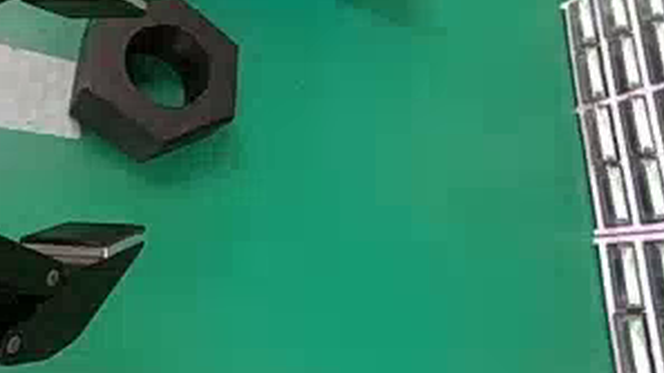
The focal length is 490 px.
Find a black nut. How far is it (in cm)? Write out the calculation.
Pixel: (173, 34)
Endpoints: (71, 108), (235, 49)
Apparent size = sqrt((235 - 71)**2 + (108 - 49)**2) = 174 px
Physical size ~ 9.8 cm
Distance = focal length * physical size / apparent size = 490 * 9.8 / 174 = 27.6 cm
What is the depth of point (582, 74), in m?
0.644
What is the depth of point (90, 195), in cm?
27.9
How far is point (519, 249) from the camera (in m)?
0.503
